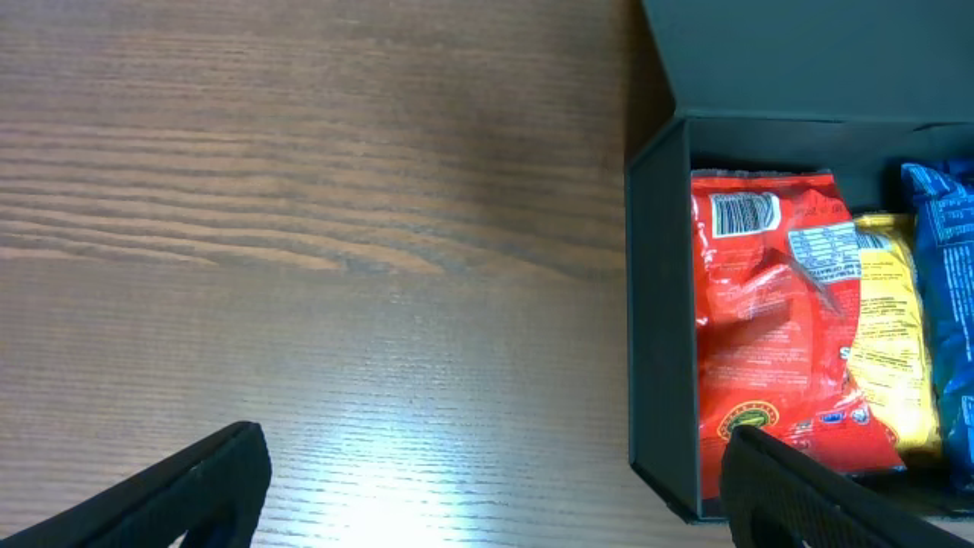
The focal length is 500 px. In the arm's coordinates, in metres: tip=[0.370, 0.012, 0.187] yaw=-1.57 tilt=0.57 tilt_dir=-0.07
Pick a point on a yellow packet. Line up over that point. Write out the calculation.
Yellow packet: at (891, 355)
Going straight down, the gripper lands at: (472, 371)
Offset right in the image ≈ 0.215 m
Offset up in the image ≈ 0.013 m
Image right, in the arm's axes = (cos(yaw), sin(yaw)) = (cos(-1.57), sin(-1.57)) = (0.001, -1.000)
Image up, in the arm's axes = (-sin(yaw), cos(yaw)) = (1.000, 0.001)
Move = offset right × image right + offset up × image up = 0.215 × (0.001, -1.000) + 0.013 × (1.000, 0.001) = (0.013, -0.215) m
Target = tip + move = (0.370, 0.012) + (0.013, -0.215) = (0.383, -0.203) m
Length of the move = √(0.013² + (-0.215)²) = 0.215 m
Already lined up (within 0.02 m)? 0.215 ≥ 0.02, so no
